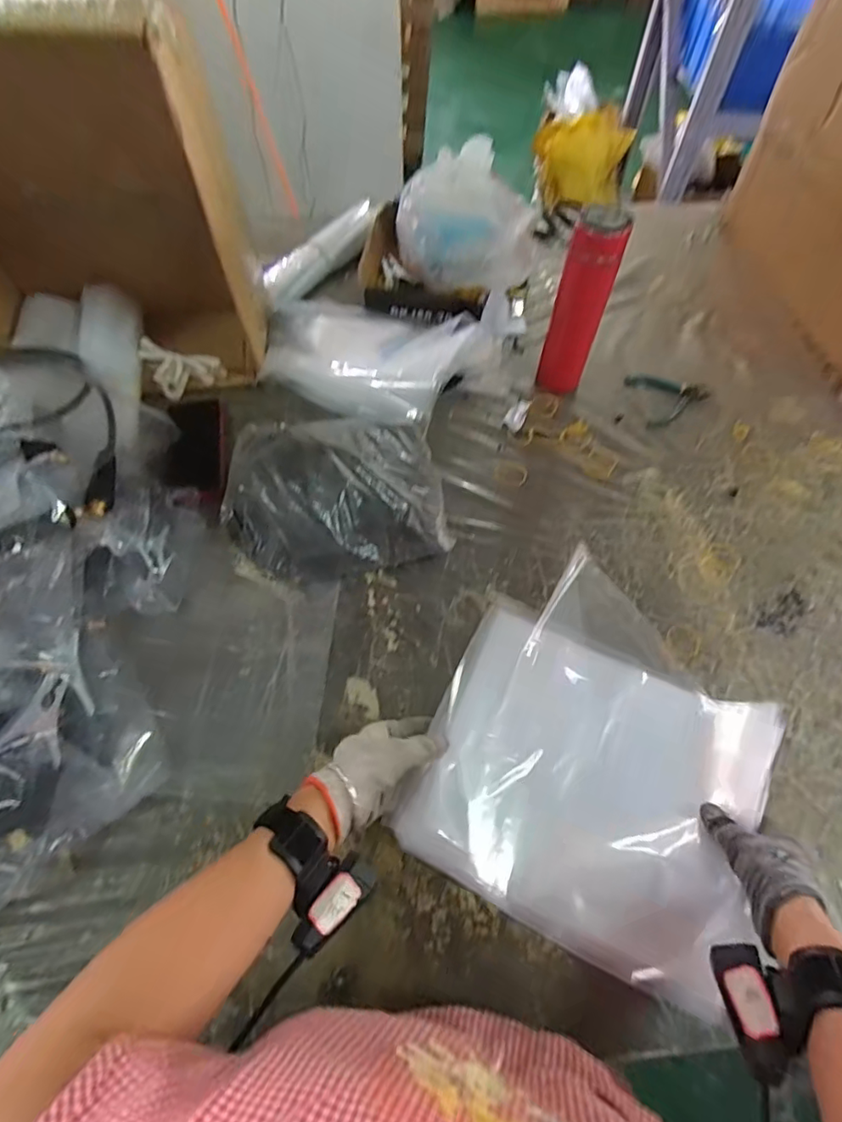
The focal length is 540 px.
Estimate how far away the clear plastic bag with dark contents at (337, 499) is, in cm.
65.6
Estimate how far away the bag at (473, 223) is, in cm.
80.5
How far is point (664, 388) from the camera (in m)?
0.773
